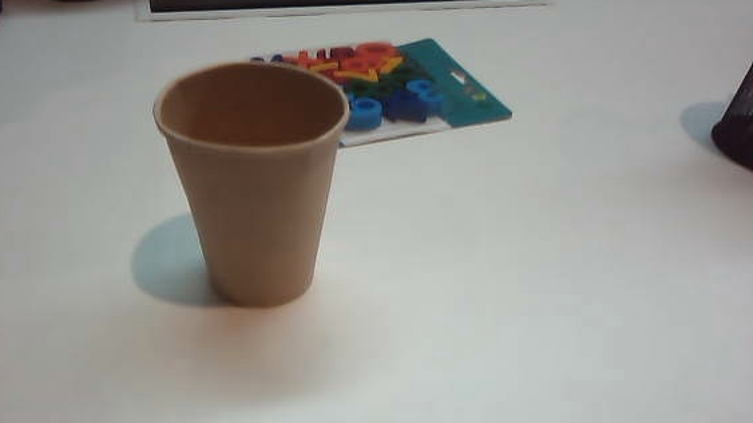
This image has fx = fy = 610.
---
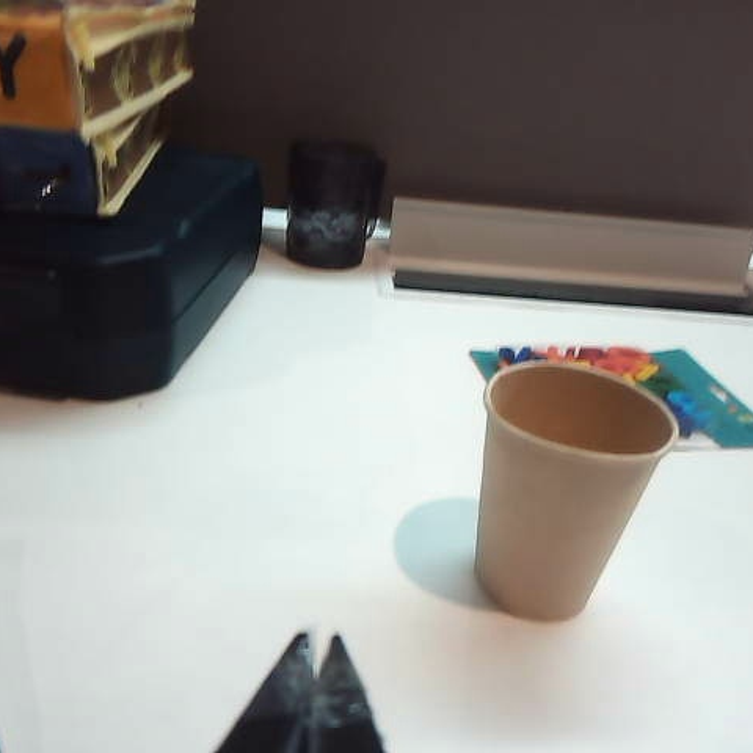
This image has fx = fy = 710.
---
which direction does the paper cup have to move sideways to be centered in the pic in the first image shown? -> right
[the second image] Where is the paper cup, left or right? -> right
